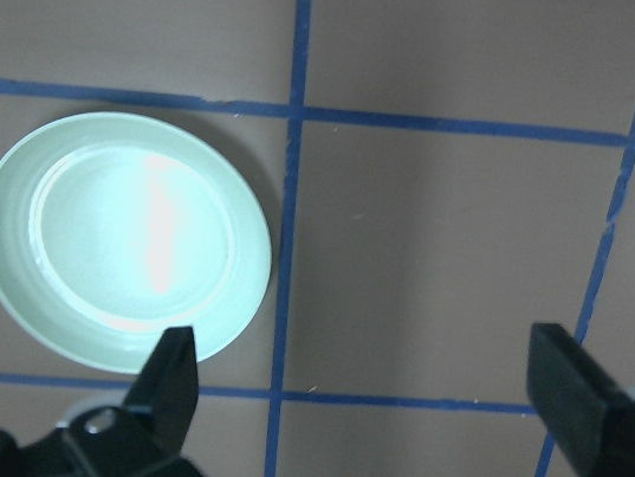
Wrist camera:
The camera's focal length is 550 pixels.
Operator: left or right of the jaws: the pale mint plate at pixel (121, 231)
Robot: Left.
Operator: How far off is the pale mint plate from whoever took this picture?
Robot: About 39.6 centimetres.
